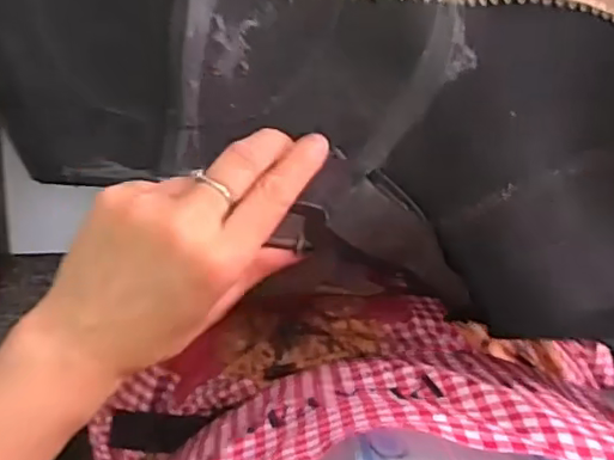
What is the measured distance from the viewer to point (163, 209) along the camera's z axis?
28.1 cm

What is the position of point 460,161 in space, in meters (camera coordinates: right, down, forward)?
(0.073, -0.033, 0.335)

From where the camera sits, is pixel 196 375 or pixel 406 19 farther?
pixel 196 375

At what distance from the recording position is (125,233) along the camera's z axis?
0.28m

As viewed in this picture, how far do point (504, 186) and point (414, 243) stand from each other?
52 millimetres

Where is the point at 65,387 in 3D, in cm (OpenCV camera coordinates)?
(-10.2, 6.6, 28.6)

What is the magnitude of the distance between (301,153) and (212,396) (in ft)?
0.59

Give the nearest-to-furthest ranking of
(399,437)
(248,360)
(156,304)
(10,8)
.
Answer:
(399,437) → (156,304) → (10,8) → (248,360)

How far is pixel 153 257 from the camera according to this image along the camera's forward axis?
280mm

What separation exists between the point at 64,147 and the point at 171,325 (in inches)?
4.67

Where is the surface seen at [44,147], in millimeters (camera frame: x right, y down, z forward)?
(-133, -42, 343)

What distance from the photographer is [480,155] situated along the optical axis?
33.5 cm

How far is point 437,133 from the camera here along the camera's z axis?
0.34 meters

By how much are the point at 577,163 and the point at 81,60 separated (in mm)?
247

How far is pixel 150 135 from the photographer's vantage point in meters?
0.34

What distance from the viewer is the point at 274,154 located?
0.31 m

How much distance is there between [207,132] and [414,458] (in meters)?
0.18

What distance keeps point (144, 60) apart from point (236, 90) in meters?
0.05

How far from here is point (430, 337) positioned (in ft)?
1.40

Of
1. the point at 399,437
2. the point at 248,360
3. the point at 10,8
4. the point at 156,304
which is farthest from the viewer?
the point at 248,360

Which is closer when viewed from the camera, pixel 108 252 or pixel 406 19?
pixel 108 252

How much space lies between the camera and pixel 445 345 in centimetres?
42.2

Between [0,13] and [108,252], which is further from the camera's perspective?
[0,13]
